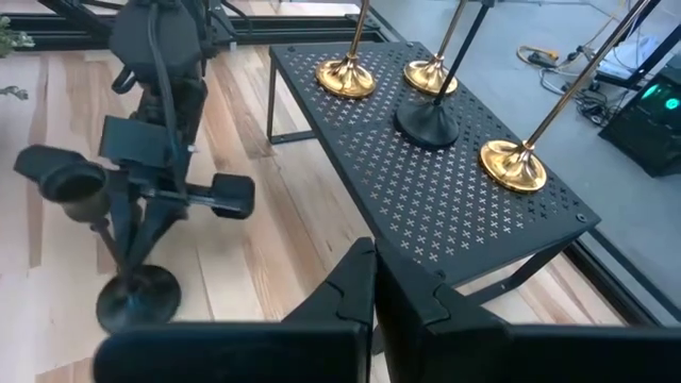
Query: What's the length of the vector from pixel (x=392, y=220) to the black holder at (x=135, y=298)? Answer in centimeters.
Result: Roughly 22.8 centimeters.
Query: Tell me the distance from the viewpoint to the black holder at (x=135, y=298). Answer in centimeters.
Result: About 29.4 centimeters.
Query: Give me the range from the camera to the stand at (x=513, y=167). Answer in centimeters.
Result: It's 31.2 centimeters away.
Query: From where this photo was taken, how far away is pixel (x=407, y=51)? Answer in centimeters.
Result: Around 43.5 centimeters.
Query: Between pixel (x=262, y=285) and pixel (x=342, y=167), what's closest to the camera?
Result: Pixel (x=342, y=167) is the nearer one.
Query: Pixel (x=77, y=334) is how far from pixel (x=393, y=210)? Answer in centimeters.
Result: roughly 28.0 centimeters
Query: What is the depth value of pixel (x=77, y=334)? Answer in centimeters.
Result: It's 28.4 centimeters away.
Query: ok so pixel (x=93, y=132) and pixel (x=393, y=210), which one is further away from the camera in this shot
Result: Pixel (x=93, y=132) lies farther out.
